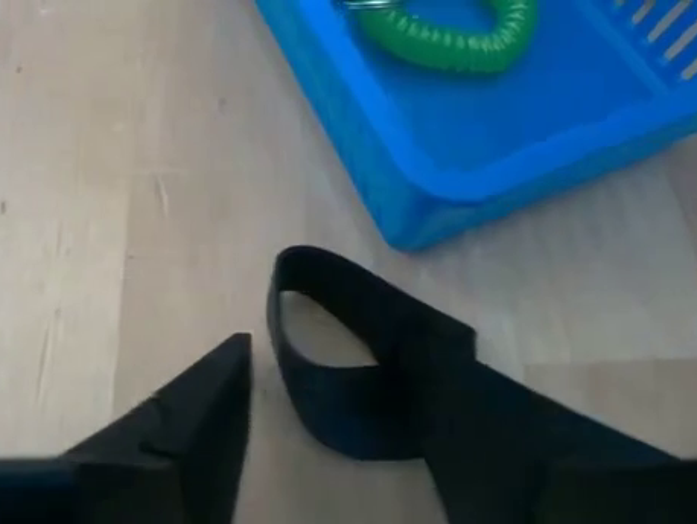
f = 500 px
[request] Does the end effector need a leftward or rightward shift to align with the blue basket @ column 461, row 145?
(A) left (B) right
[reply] B
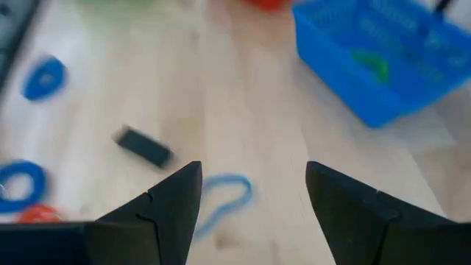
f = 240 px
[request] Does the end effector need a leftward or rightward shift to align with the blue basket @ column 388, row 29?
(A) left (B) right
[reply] B
